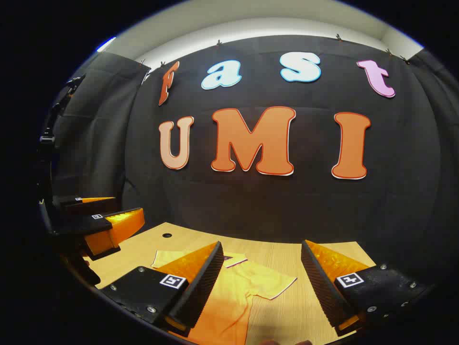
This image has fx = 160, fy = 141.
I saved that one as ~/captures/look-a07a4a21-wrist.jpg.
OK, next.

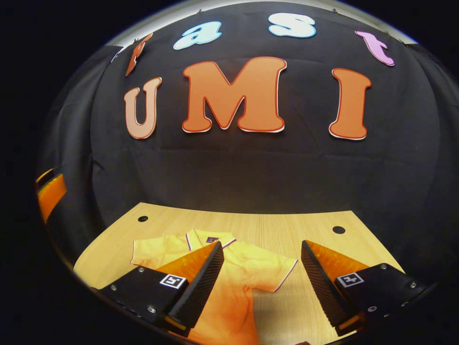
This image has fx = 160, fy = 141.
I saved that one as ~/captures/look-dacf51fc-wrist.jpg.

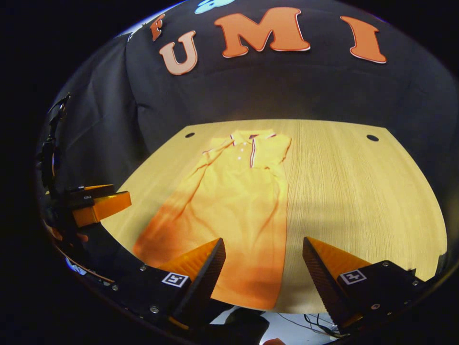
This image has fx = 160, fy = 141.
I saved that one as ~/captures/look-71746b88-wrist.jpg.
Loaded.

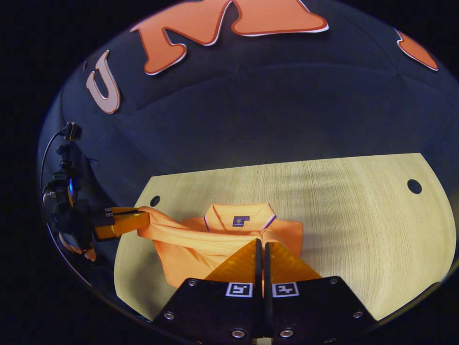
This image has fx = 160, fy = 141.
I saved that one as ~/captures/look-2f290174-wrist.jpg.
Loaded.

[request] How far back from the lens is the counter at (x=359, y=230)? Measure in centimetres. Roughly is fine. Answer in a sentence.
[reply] Its depth is about 20 centimeters.
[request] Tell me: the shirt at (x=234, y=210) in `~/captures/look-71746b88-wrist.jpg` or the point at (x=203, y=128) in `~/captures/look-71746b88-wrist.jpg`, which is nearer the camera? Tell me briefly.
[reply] The shirt at (x=234, y=210) in `~/captures/look-71746b88-wrist.jpg`, it seems.
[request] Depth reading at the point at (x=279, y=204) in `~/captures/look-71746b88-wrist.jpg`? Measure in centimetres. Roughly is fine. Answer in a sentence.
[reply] It's about 26 centimeters away.
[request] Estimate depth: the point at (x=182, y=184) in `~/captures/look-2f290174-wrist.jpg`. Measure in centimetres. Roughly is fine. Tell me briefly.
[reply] Somewhere near 54 centimeters.
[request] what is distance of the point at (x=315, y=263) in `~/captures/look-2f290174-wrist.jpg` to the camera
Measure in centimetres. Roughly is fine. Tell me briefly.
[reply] 20 centimeters or so.
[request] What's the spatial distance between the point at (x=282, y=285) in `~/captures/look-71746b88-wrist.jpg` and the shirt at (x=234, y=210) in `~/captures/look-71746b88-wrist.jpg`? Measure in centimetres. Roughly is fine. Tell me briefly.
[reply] About 17 centimeters, straight-line.
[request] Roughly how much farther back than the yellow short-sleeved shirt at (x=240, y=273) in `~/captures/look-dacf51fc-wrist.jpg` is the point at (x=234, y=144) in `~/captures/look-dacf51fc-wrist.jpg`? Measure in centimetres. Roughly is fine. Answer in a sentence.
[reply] I'd say 19 centimeters.
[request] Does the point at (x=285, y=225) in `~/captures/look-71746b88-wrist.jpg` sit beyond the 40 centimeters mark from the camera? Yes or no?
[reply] No
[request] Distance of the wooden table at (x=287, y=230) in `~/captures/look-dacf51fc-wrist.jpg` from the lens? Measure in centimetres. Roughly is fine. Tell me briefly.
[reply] 47 centimeters from the camera.
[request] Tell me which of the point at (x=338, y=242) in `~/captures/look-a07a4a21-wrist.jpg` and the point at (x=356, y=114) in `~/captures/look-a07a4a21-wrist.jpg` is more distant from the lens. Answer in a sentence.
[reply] The farther one is the point at (x=338, y=242) in `~/captures/look-a07a4a21-wrist.jpg`.
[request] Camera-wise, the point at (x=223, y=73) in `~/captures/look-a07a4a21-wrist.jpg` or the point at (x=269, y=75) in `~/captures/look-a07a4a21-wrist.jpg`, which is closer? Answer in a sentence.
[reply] The point at (x=269, y=75) in `~/captures/look-a07a4a21-wrist.jpg` is in front.
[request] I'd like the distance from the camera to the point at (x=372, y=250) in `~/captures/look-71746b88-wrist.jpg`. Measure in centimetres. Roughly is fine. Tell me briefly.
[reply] About 13 centimeters.
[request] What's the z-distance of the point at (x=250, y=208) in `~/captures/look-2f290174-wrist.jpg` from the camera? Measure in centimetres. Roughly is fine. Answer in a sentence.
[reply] I'd estimate 35 centimeters.
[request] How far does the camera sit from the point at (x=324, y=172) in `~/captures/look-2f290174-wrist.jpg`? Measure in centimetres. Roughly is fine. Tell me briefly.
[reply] 34 centimeters, roughly.
